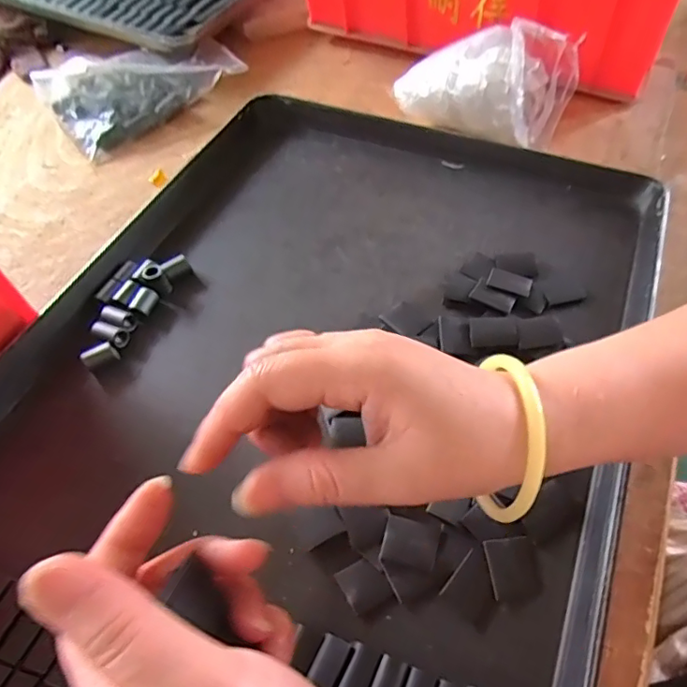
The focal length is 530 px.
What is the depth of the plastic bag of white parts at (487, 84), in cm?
47.8
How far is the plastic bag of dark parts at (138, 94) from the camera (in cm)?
53.4
